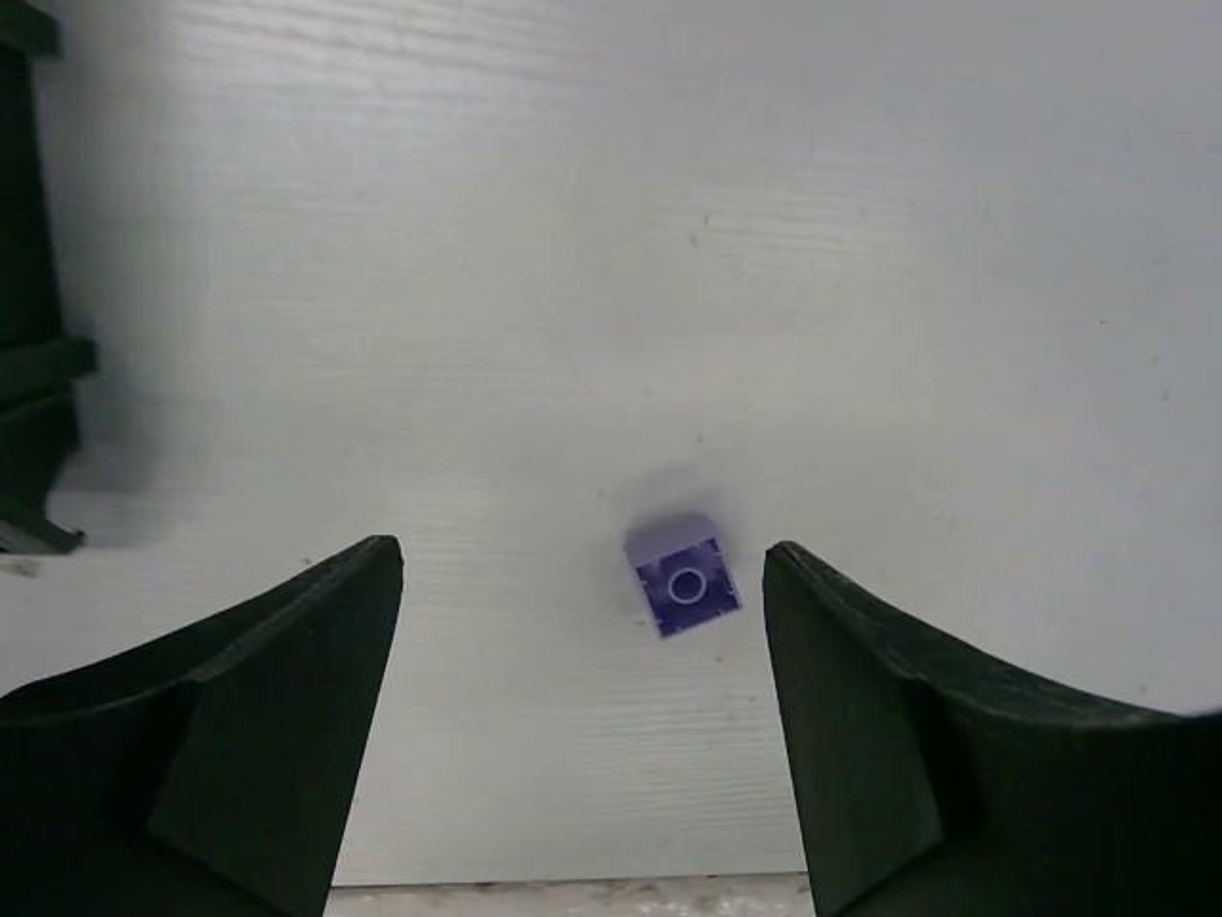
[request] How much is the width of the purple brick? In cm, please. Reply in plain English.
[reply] Around 3.0 cm, I'd say.
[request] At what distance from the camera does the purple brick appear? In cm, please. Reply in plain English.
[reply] Roughly 26.0 cm from the viewpoint.
